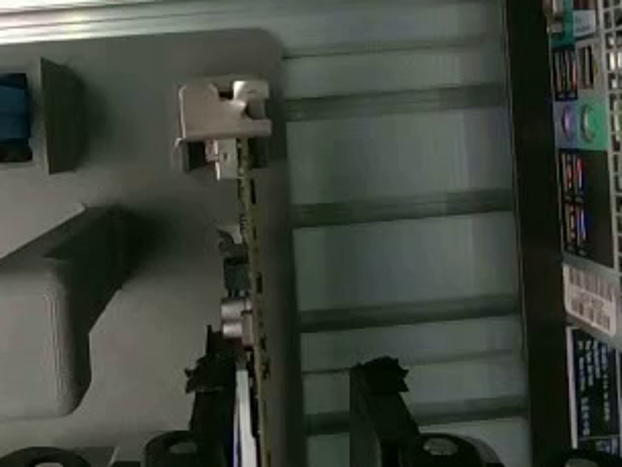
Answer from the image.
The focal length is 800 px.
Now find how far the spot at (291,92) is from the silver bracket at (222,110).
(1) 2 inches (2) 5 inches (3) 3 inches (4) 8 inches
2
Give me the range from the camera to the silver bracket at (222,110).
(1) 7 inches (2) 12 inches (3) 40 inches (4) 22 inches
1
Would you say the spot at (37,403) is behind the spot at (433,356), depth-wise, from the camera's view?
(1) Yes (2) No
2
